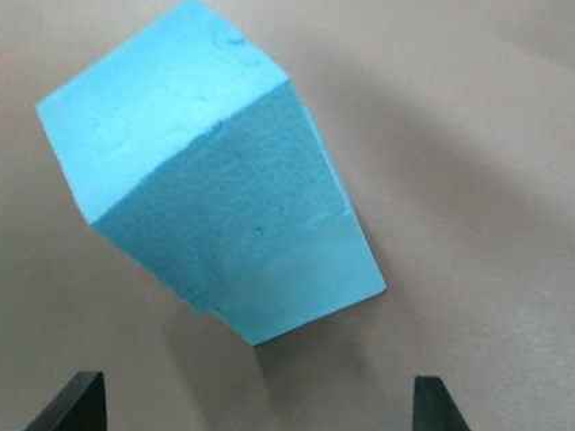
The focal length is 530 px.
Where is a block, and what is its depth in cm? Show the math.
Pixel: (194, 159)
Opposite edges: (114, 244), (315, 127)
Apparent size = √((315 − 114)² + (244 − 127)²) = 233 px
Physical size ≈ 6.2 cm
Distance = focal length × physical size / apparent size = 530 × 6.2 / 233 = 14.1 cm
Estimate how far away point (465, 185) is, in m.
0.236
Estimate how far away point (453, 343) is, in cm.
19.8
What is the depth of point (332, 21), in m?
0.337
